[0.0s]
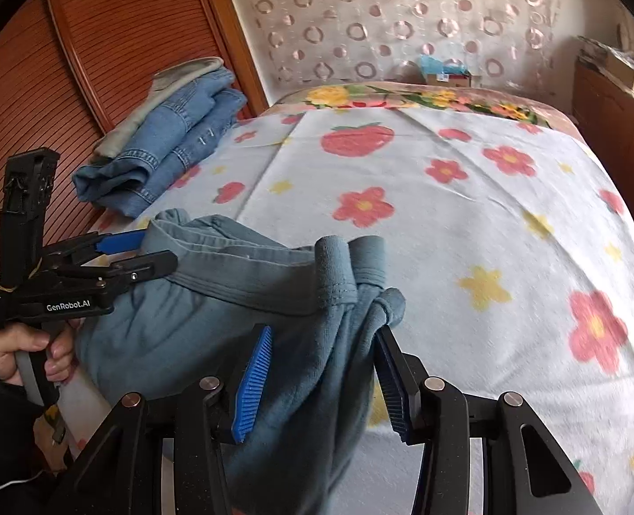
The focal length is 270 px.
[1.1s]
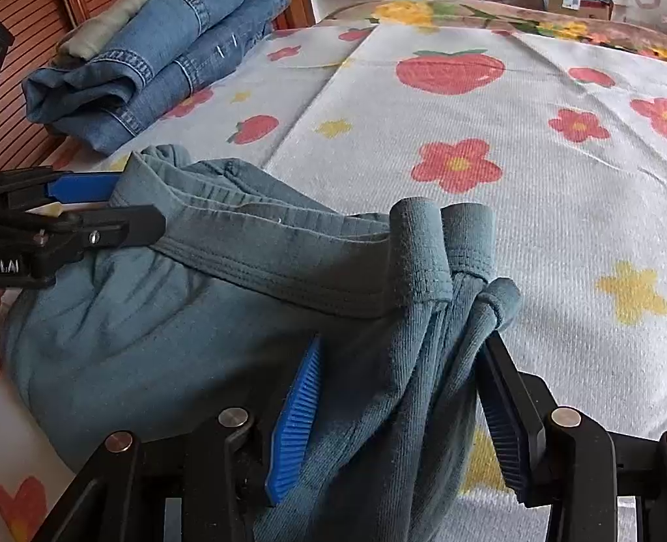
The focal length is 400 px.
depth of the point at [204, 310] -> 16.7 cm.
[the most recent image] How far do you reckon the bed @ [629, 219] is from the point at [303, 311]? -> 16.2 cm.
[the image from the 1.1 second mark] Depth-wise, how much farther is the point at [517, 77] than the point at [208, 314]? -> 10.8 cm.
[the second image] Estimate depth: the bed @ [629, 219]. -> 16.3 cm.
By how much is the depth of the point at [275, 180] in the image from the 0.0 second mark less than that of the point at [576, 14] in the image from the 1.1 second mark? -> 102.9 cm.
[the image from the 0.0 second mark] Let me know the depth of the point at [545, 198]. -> 18.6 cm.
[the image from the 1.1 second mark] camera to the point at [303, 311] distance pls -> 15.9 cm.
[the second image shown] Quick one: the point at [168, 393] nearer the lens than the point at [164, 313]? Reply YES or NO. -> YES.
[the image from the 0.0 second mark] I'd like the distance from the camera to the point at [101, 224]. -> 37.6 cm.
